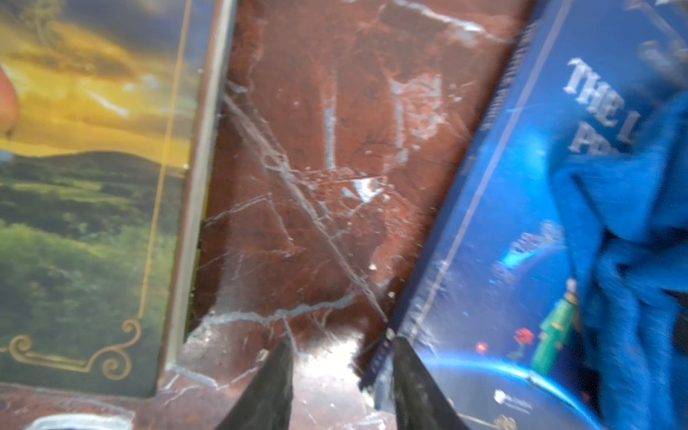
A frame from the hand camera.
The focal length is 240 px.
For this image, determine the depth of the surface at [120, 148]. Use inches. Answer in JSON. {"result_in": 2.7}
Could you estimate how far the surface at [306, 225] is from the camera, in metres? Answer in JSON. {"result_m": 0.102}
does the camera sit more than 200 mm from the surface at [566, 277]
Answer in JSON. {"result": false}
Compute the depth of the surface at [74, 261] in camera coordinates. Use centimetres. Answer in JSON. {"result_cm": 6.8}
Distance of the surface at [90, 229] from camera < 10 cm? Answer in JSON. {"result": true}
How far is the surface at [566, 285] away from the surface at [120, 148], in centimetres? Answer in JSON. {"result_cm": 18.6}
